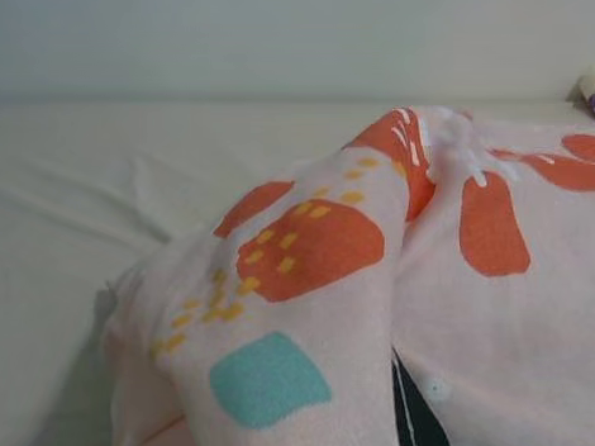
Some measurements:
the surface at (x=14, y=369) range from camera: 450 mm
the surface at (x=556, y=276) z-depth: 121 mm
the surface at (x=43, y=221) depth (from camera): 601 mm
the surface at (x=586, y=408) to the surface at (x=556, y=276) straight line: 33 mm
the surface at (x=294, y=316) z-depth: 80 mm
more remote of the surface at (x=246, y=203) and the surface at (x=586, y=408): the surface at (x=246, y=203)
